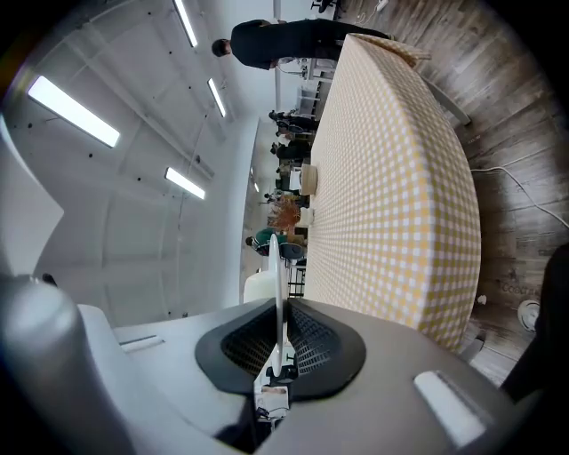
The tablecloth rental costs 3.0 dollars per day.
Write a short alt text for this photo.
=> A sideways wide-angle view from a gripper beside a long cloth-covered table in a busy room, with people in the background.
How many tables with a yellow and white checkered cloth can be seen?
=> There is one table with a yellow and white checkered cloth.
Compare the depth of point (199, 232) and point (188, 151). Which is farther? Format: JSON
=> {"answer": "point (199, 232)"}
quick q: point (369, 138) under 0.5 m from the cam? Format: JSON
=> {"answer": true}
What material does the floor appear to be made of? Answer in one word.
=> Wood
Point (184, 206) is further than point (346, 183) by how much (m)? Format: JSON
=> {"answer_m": 2.70}
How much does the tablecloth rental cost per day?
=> 3.0 dollars
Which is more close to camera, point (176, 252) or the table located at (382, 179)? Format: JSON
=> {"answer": "table located at (382, 179)"}
